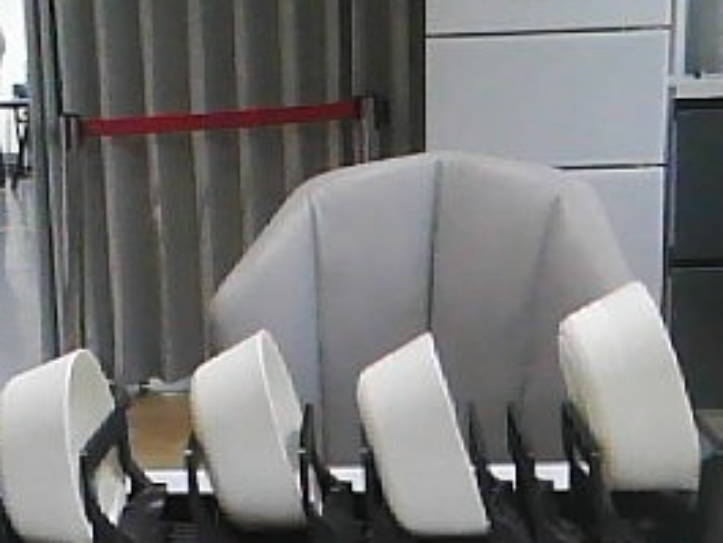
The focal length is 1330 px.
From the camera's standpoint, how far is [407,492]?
0.702m

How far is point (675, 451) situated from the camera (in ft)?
2.310

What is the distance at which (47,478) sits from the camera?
702mm

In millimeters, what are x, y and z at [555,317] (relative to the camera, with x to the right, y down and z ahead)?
(213, 52, 1490)

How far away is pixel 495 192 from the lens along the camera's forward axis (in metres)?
1.568

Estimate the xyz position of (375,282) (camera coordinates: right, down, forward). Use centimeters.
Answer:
(1.6, 1.3, 157.6)

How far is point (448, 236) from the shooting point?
1588mm

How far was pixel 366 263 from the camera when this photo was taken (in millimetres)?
1578

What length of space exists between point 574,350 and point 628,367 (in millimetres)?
34

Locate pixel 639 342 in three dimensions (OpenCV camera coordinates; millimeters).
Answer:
(146, 38, 710)

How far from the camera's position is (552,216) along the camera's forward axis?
1.524 m

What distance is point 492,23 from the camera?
3.225 meters

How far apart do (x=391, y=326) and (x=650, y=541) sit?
2.859ft

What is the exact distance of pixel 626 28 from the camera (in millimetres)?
3191

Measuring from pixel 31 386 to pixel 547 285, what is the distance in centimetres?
87.2
